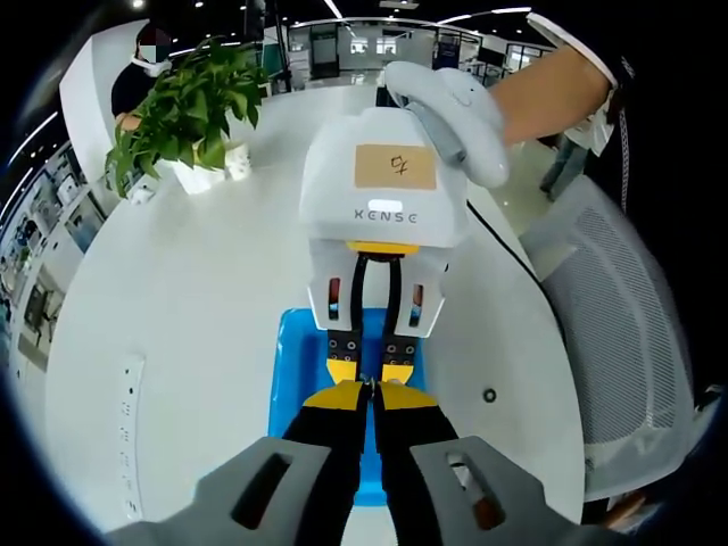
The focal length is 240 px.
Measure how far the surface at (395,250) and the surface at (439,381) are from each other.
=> I get 18.8 centimetres.
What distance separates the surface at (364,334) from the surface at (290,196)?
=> approx 29.4 centimetres
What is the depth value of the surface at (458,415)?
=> 19.4 centimetres from the camera.
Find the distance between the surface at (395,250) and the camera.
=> It's 8.3 centimetres away.
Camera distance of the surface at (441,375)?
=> The surface at (441,375) sits about 22.0 centimetres away.
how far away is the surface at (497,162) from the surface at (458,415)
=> Roughly 22.2 centimetres.
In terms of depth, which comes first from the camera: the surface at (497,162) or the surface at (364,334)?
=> Looks like the surface at (497,162).
